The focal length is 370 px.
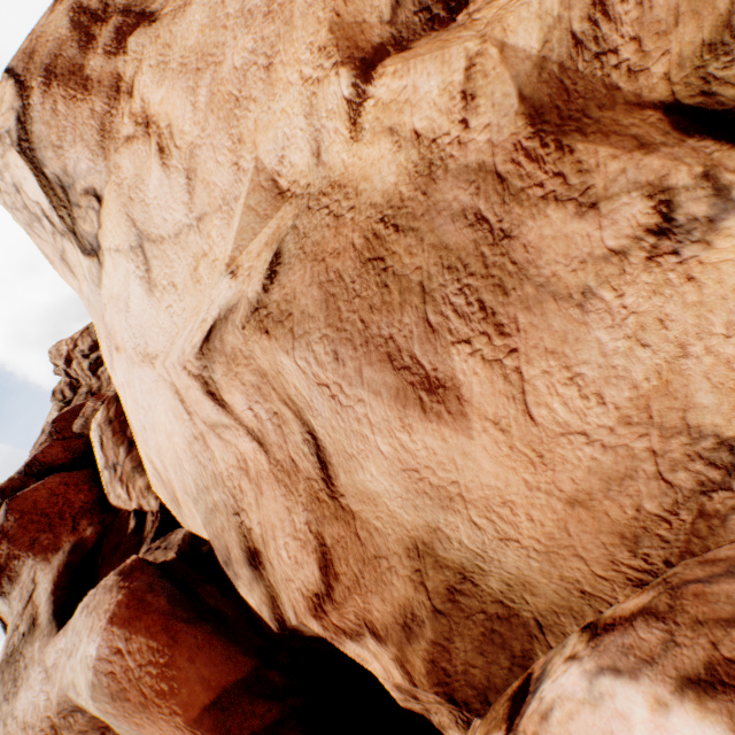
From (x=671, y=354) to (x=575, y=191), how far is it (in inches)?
43.4

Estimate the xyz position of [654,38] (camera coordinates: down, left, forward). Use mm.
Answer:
(-2028, -1766, 2266)

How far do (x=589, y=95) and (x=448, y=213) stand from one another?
1.14m

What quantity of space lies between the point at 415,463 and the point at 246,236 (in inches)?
112

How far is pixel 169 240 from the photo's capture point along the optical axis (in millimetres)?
4902

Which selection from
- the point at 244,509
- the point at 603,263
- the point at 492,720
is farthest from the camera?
the point at 244,509

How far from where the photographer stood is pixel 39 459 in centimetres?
1155

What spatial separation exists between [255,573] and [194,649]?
45.3 inches

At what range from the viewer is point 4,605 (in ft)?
25.9

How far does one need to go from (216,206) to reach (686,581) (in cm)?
526

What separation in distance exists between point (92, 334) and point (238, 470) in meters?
37.1

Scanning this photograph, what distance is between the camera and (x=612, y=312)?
2.08 m

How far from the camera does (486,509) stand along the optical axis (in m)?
2.61

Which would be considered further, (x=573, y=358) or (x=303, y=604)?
(x=303, y=604)

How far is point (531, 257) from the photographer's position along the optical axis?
2.31 metres

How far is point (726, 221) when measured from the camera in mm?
1887

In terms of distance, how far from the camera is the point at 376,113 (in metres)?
3.04

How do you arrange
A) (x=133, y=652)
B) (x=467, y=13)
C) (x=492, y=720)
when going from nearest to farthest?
(x=492, y=720)
(x=467, y=13)
(x=133, y=652)

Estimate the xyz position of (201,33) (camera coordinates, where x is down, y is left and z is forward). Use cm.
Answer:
(-418, 208, 461)

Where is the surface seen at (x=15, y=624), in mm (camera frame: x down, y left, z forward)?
(4895, 6712, 7008)

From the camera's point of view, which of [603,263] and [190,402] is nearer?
[603,263]

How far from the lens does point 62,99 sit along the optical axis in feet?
20.1
